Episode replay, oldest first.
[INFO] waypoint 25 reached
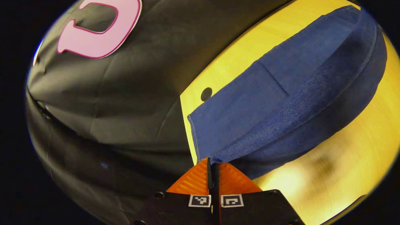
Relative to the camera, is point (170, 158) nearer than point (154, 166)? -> no
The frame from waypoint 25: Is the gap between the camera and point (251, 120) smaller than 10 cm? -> no
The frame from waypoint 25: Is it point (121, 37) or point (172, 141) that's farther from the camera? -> point (172, 141)
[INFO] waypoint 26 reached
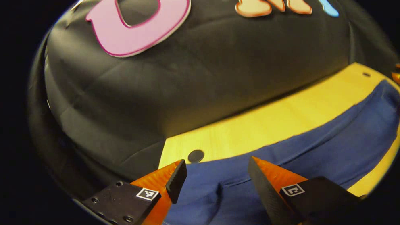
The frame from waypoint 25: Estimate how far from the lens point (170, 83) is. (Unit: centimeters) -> 57.1 cm
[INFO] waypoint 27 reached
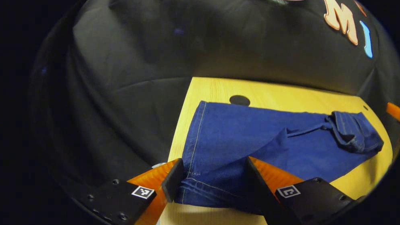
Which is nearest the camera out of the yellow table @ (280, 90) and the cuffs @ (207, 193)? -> the cuffs
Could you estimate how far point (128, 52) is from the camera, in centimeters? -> 31.2 cm
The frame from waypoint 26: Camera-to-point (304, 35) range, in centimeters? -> 27.0 cm
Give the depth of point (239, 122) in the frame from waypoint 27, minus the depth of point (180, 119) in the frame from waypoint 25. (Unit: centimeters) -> -47.1 cm
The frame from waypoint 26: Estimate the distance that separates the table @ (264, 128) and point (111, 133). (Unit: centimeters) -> 60.9 cm
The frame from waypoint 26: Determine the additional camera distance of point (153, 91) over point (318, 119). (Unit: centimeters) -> 14.6 cm
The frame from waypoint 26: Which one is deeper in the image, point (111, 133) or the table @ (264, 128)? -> point (111, 133)
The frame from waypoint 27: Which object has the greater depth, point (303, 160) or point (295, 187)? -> point (303, 160)
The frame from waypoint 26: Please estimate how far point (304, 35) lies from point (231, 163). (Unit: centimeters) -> 54.9 cm
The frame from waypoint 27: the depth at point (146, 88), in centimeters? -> 42.3 cm
